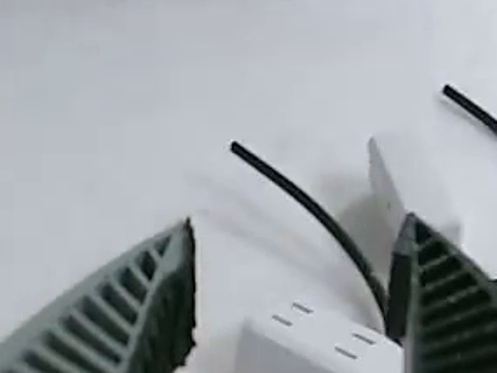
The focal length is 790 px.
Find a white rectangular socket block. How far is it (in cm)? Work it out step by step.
Location: (405, 180)
Endpoints: (379, 204), (441, 180)
Apparent span = sqrt((441 - 379)^2 + (204 - 180)^2) = 66 px
True span: about 2.5 cm
Distance from the camera = focal length * true span / apparent span = 790 * 2.5 / 66 = 29.9 cm
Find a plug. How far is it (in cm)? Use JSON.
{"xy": [316, 363], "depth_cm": 22.3}
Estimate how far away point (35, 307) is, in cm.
28.1
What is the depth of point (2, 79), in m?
0.41
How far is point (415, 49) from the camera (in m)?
0.40
